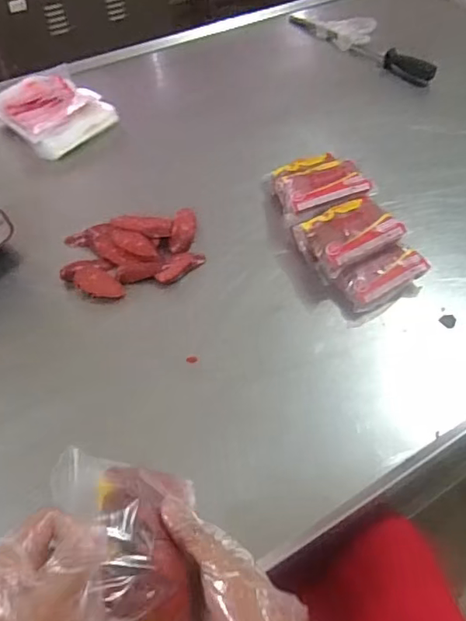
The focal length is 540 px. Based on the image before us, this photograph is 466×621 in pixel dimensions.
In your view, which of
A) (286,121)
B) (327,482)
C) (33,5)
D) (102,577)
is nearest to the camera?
(102,577)

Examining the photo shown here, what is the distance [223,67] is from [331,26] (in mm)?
298

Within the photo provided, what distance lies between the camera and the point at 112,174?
1.093m

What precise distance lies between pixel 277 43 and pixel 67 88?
562 millimetres

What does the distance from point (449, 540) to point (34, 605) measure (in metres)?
1.310

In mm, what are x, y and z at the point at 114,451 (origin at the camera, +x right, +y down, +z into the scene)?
(-154, 183, 708)

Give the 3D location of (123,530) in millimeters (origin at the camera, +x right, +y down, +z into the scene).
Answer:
(-88, 178, 441)

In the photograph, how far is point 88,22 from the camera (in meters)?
1.838

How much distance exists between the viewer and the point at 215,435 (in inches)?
28.54

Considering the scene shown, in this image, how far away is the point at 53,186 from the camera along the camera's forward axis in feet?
3.346

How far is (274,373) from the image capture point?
0.764 meters

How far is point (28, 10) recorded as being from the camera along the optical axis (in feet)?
5.719

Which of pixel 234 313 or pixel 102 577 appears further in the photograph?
pixel 234 313

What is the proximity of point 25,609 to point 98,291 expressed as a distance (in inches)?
19.99

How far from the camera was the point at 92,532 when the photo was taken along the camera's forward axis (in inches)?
16.22

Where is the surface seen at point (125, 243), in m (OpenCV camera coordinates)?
(-0.170, -0.106, 0.857)

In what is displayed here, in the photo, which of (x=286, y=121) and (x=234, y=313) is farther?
(x=286, y=121)

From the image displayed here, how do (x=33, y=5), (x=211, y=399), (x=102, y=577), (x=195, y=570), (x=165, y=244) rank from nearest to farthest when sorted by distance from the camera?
(x=102, y=577) < (x=195, y=570) < (x=211, y=399) < (x=165, y=244) < (x=33, y=5)

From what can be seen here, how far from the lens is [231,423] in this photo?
73.4 centimetres

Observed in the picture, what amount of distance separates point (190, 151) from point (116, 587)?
1.043 metres

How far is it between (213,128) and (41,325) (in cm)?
80.6

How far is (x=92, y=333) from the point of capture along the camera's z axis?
80.2 cm
